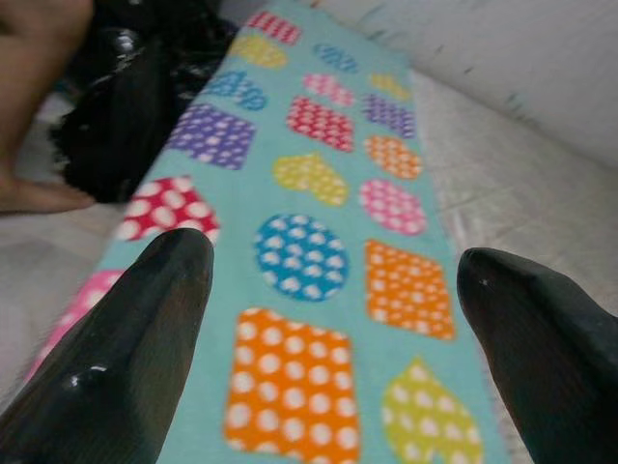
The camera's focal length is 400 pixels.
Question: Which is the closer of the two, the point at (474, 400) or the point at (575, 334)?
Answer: The point at (575, 334).

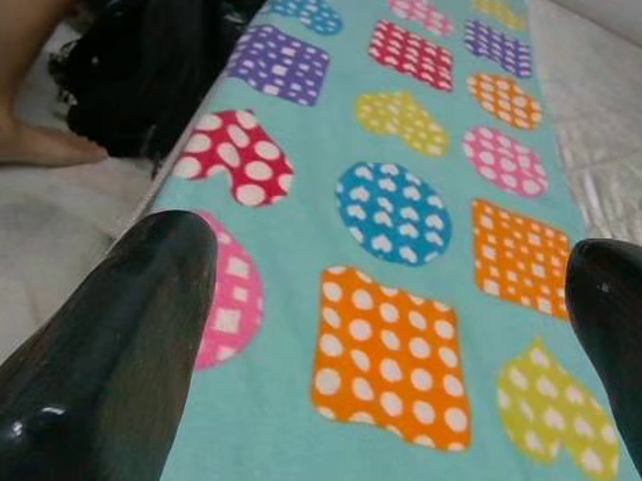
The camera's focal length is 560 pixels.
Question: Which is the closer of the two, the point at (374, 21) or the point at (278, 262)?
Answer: The point at (278, 262).

